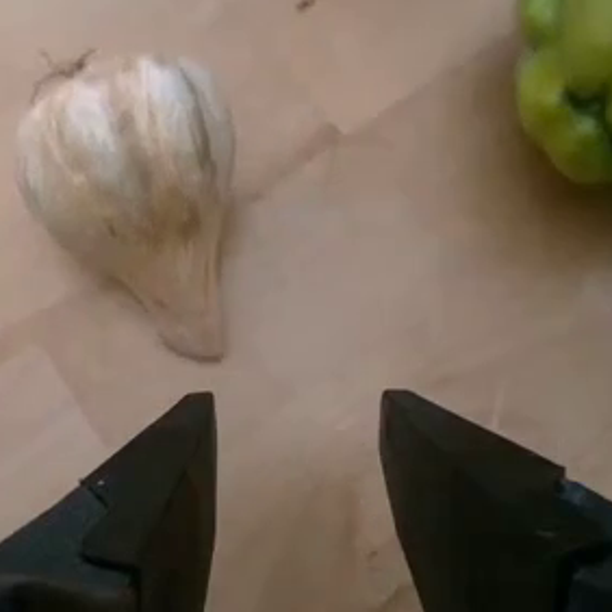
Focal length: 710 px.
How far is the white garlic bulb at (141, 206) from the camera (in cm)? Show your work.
Actual size ≈ 4.3 cm
Endpoints: (24, 201), (230, 210)
Size in pixels = √((230 − 24)² + (210 − 201)²) = 206 px
Depth = focal length × actual size ÷ size in pixels = 710 × 4.3 ÷ 206 = 14.8 cm
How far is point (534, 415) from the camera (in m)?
0.16
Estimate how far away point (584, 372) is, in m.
0.16
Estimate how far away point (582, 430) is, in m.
0.16
